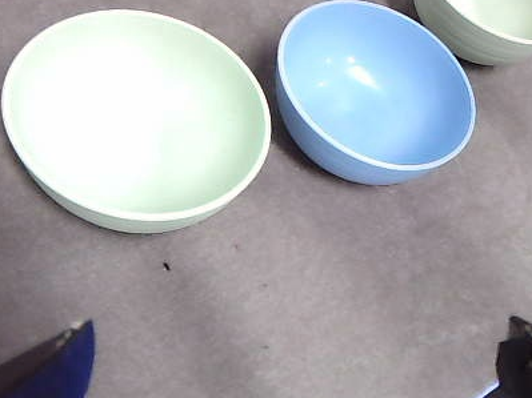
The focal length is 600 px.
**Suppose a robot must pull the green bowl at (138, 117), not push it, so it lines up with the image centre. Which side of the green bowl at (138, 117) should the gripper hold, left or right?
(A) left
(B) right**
B

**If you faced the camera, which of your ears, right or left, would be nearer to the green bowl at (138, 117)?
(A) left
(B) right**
B

